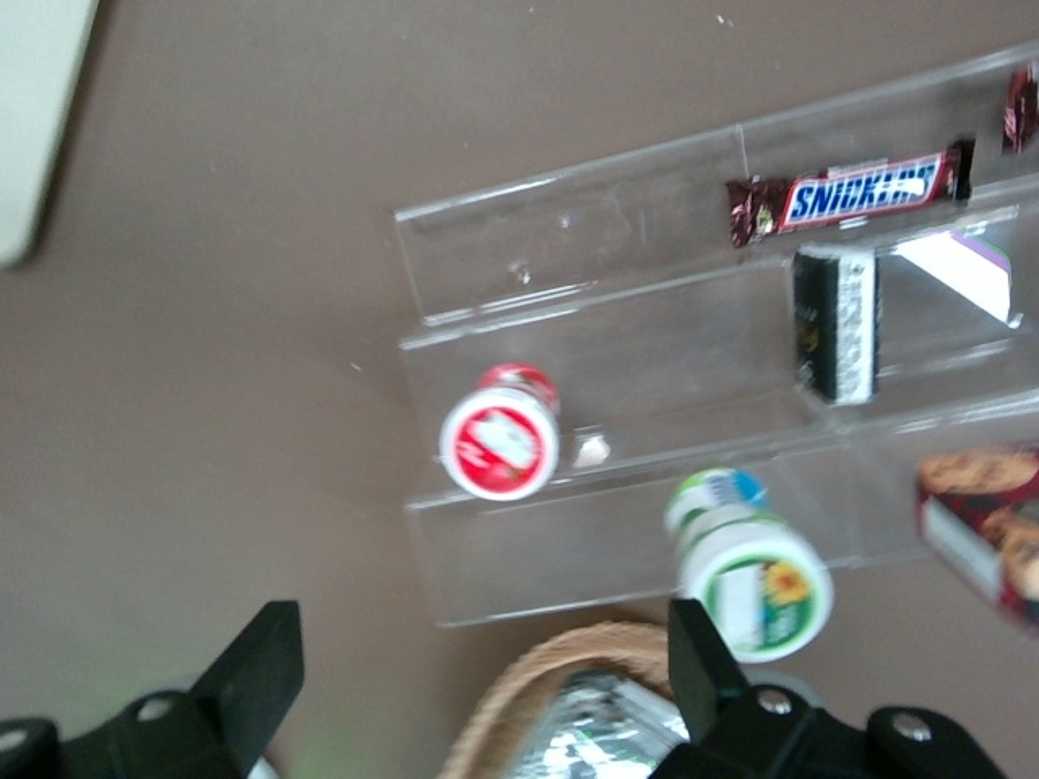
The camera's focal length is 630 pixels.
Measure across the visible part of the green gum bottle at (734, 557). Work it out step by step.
Physical size ≈ 9.1 cm
Opposite edges: (679, 489), (805, 645)
Apparent size = sqrt((805 - 679)^2 + (645 - 489)^2) = 201 px
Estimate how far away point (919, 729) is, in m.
0.09
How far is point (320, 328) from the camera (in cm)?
47.5
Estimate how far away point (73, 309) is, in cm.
48.7
